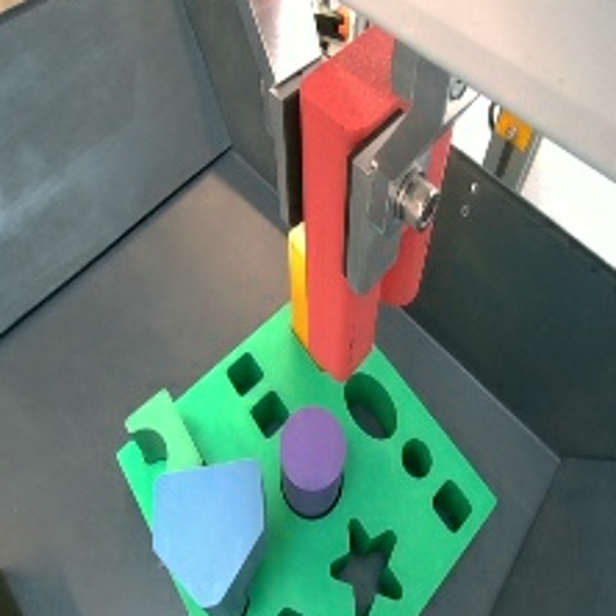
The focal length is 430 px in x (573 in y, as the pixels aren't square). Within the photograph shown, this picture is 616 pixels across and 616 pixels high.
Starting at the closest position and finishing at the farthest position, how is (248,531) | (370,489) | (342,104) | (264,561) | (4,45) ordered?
1. (342,104)
2. (248,531)
3. (264,561)
4. (370,489)
5. (4,45)

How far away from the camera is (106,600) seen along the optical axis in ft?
1.195

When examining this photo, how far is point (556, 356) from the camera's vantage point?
1.285 ft

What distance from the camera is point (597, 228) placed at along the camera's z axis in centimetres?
52.8

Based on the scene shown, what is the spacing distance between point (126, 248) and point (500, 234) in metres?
0.421

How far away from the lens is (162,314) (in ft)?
1.603

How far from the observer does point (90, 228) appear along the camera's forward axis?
1.683 feet

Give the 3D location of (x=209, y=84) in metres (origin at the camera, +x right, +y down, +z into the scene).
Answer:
(-0.133, -0.226, 0.588)

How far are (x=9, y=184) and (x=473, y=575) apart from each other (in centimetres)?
55.5

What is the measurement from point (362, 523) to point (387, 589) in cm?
5.6

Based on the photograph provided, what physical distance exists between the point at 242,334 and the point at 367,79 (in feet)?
1.218

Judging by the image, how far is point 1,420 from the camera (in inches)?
17.03

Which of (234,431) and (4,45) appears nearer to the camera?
(234,431)

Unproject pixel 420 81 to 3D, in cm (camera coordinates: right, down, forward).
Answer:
(2.8, -4.2, 10.8)

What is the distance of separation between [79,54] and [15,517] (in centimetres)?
38.4

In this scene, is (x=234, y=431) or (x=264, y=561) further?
(x=234, y=431)

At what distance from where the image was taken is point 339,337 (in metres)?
0.176

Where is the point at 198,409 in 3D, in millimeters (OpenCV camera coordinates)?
(-98, 68, 387)

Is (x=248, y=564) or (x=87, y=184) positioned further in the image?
(x=87, y=184)

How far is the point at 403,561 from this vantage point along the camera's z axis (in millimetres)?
334

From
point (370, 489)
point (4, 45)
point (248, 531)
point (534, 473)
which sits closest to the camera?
point (248, 531)

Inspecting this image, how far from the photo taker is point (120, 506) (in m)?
0.398

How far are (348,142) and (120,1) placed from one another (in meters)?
0.539
